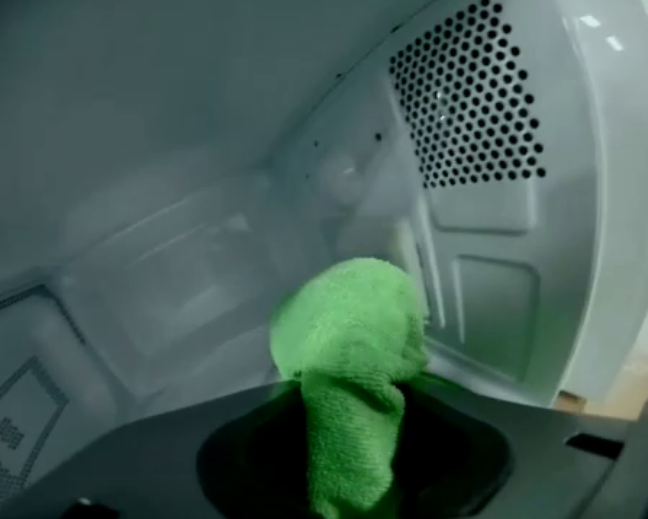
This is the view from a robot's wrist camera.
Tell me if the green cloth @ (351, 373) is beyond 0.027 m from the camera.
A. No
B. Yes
B. Yes
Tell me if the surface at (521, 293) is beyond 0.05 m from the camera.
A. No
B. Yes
B. Yes
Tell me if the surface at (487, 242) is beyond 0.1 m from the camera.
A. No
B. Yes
A. No
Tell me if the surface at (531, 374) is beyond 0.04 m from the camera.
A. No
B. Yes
B. Yes
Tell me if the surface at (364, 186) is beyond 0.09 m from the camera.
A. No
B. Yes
B. Yes
